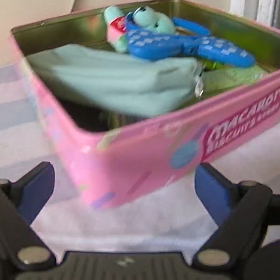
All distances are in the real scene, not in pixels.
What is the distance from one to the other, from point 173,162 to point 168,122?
0.041 meters

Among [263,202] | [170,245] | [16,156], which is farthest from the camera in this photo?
[16,156]

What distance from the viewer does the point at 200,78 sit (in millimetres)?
246

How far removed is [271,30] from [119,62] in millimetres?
215

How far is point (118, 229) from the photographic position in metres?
0.210

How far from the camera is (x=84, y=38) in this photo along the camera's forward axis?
0.447 meters

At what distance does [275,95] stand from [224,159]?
7.8 cm

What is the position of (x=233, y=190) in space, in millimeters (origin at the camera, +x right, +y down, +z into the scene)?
(34, 19, 106)

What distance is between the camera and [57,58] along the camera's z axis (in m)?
0.340

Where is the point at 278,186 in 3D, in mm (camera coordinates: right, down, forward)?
(118, 43, 238)

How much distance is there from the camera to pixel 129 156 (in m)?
0.201

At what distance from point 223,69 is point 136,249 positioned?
225 mm

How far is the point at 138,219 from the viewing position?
218 mm

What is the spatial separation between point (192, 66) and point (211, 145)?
0.070 metres

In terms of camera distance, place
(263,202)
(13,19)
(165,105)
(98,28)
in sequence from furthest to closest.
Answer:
1. (98,28)
2. (13,19)
3. (165,105)
4. (263,202)

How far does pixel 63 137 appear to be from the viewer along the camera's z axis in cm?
21.8

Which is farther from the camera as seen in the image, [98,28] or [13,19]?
[98,28]

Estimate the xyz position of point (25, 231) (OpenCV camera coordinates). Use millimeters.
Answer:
(-29, 24, 71)

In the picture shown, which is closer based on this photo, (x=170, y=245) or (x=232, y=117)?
(x=170, y=245)

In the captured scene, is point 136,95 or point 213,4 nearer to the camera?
point 136,95

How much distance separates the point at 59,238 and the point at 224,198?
137 millimetres

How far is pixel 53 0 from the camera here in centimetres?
41.6

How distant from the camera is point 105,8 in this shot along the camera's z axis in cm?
43.8
